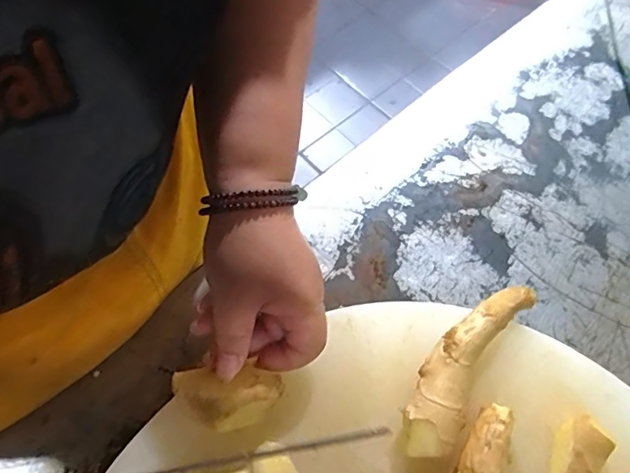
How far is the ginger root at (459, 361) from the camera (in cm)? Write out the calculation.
Edge pixels: (508, 287), (412, 458)
True size ~ 12.4 cm
Size in the image = sqrt((508 - 412)**2 + (458 - 287)**2) = 196 px
Focal length ~ 470 px
Depth = focal length * true size / size in the image = 470 * 12.4 / 196 = 29.7 cm
